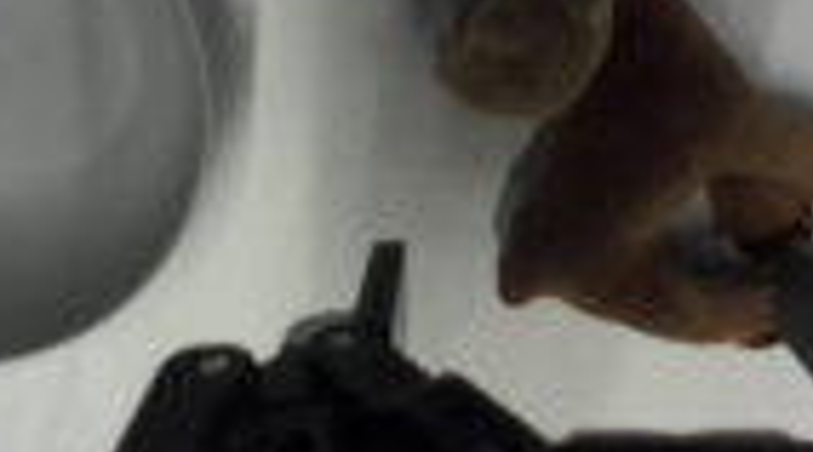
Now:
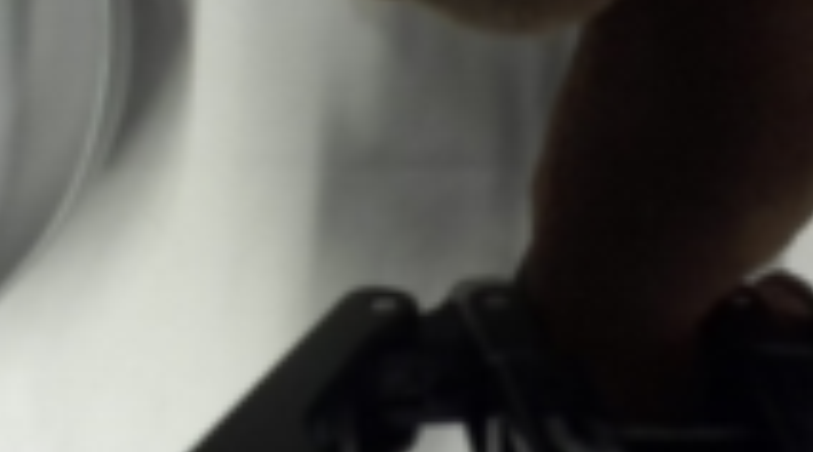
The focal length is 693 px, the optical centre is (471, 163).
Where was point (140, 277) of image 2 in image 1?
[221, 253]
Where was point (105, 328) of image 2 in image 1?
[196, 291]
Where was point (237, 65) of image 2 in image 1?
[292, 90]
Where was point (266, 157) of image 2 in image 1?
[317, 162]
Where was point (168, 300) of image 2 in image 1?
[244, 270]
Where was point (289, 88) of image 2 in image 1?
[334, 108]
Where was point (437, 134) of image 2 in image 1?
[456, 144]
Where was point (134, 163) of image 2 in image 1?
[212, 167]
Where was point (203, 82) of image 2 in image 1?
[265, 104]
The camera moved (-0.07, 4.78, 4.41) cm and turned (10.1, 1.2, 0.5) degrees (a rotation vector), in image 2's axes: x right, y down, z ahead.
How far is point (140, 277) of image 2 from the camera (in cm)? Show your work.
Same point in image 1: (221, 253)
Lens distortion: small
Corrected for the turn = (221, 253) rotated by (-10.1, -1.2, -0.5) degrees = (195, 385)
Disparity in y = 385 - 277 = 108 px
Pixels from centre = 385 - 163 = 222 px
Depth = (focal length × move down - pixels from centre × move ahead) / disparity = (693 × 4.78 - 222 × 4.41) / 108 = (3312.54 - 979.02) / 108 = 2333.52 / 108 = 21.6 cm
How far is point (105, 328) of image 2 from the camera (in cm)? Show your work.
Same point in image 1: (196, 291)
Lens distortion: small
Corrected for the turn = (196, 291) rotated by (-10.1, -1.2, -0.5) degrees = (166, 427)
Disparity in y = 427 - 328 = 99 px
Pixels from centre = 427 - 163 = 264 px
Depth = (focal length × move down - pixels from centre × move ahead) / disparity = (693 × 4.78 - 264 × 4.41) / 99 = (3312.54 - 1164.24) / 99 = 2148.3 / 99 = 21.7 cm
